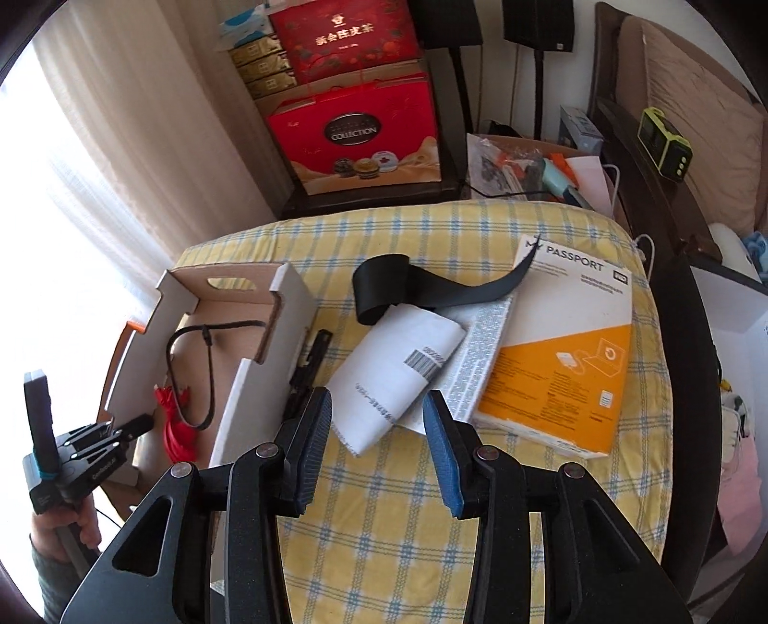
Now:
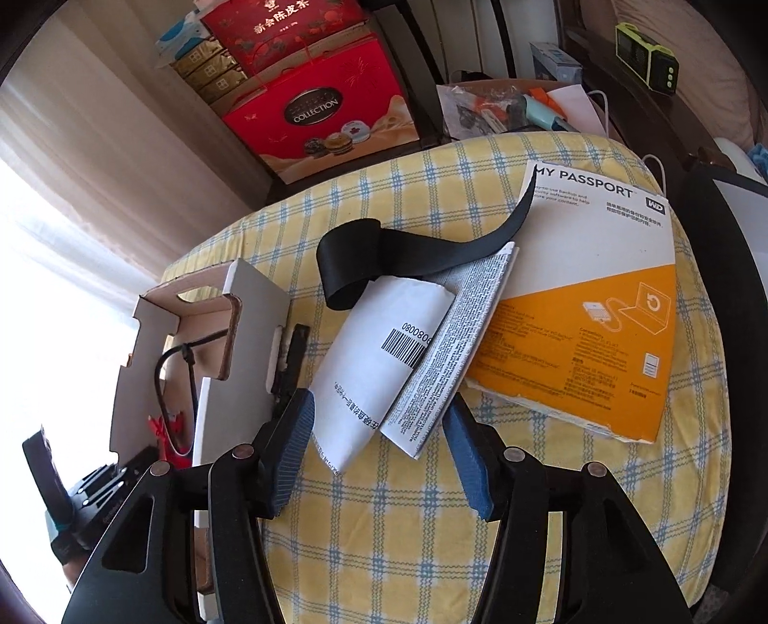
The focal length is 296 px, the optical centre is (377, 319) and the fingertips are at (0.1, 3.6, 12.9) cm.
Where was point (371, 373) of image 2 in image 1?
[395, 381]
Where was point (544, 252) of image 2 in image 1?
[530, 312]
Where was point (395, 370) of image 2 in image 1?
[415, 381]
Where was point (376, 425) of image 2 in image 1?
[392, 420]
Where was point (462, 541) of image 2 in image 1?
[440, 527]
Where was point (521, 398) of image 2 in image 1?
[508, 421]
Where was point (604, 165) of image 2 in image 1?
[599, 244]
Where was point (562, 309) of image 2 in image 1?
[541, 357]
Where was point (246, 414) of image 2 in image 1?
[269, 398]
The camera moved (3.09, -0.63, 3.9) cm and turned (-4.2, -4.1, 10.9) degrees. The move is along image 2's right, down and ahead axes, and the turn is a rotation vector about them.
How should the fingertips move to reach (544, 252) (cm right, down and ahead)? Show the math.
Match in image 1: (530, 312)
Lens distortion: too large to triangulate
Estimated depth ≈ 12.6 cm
Right of the camera ≈ 8.2 cm
Down from the camera ≈ -3.3 cm
From the fingertips = (right, down, depth) - fingertips = (8.2, -3.3, 12.6) - (0.1, 3.6, 12.9) = (8.1, -6.9, -0.3) cm
Between the fingers? no
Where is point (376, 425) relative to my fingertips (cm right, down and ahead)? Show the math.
Match in image 1: (392, 420)
Lens distortion: small
Corrected for the turn = (392, 420) rotated by (4.2, 4.1, -10.9) degrees = (429, 391)
Shift in x = 429 - 376 = 53 px
Pixels from centre = 429 - 377 = 52 px
Depth = (focal length · move right - pixels from centre · move ahead) / shift = (296 · 3.09 - 52 · 3.9) / 53 = (914.64 - 202.8) / 53 = 711.84 / 53 = 13.4 cm
Right of the camera ≈ 0.0 cm
Down from the camera ≈ 5.0 cm
From the fingertips = (right, down, depth) - fingertips = (0.0, 5.0, 13.4) - (0.1, 3.6, 12.9) = (-0.1, 1.4, 0.5) cm
Between the fingers? maybe
